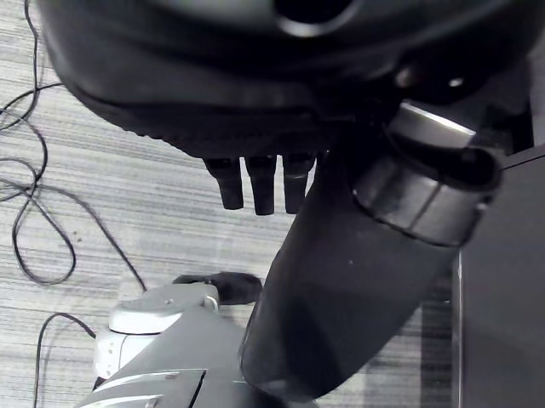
pixel column 502, row 339 range from camera (inches): 13.1
measured distance pixel column 502, row 339 to pixel column 411, row 168 (inches): 16.5
pixel column 213, row 149 distance from viewpoint (inches): 3.0
